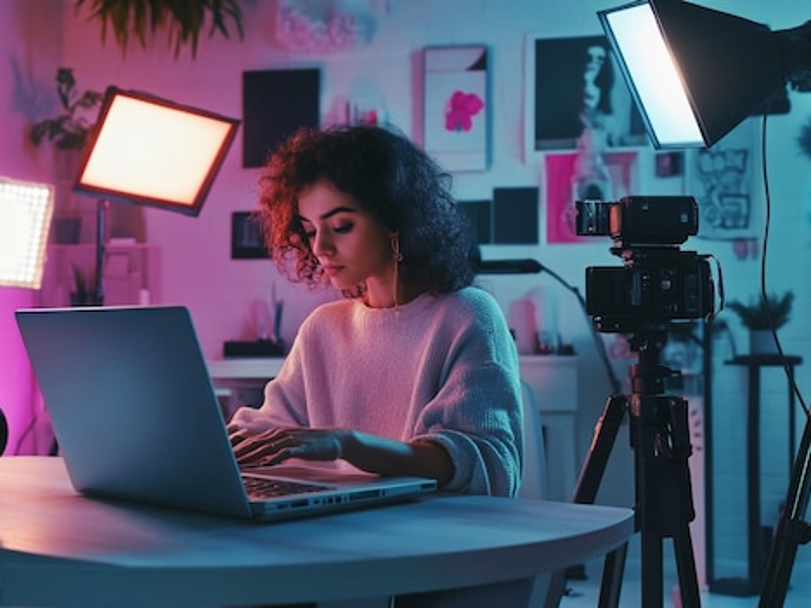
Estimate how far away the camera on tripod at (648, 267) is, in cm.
205.7
